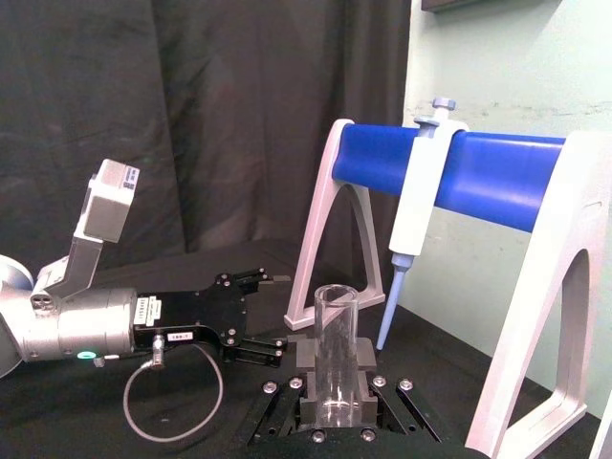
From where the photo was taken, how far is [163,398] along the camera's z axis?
1.285ft

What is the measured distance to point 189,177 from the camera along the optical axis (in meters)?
0.726

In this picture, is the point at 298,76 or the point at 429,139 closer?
the point at 429,139

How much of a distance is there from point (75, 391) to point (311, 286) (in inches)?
14.18

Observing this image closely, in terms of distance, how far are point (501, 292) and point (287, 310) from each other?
1.510ft

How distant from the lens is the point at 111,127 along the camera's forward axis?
62.2 centimetres

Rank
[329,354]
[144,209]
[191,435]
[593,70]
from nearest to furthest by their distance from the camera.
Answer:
[329,354] < [191,435] < [593,70] < [144,209]

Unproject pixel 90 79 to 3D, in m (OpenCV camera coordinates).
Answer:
(-0.337, -0.236, 0.584)

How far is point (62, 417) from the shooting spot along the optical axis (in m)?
0.368

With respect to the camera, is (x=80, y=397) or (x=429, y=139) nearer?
(x=429, y=139)

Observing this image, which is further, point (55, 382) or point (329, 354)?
point (55, 382)

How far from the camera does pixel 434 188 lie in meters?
0.324

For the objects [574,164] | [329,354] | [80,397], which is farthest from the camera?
[80,397]

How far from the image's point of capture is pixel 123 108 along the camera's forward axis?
622 millimetres

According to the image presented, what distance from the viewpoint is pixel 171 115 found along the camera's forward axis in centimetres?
67.2

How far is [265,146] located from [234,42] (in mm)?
201

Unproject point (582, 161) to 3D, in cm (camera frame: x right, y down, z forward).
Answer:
(17.9, -4.5, 24.1)

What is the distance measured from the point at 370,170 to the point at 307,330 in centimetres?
23.7

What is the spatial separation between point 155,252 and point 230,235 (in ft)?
0.520

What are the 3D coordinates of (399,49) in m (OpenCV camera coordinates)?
(0.194, -0.374, 0.774)

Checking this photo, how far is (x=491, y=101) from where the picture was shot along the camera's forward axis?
0.690 m

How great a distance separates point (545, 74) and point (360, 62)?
33.3cm

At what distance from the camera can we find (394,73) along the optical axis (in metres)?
0.786
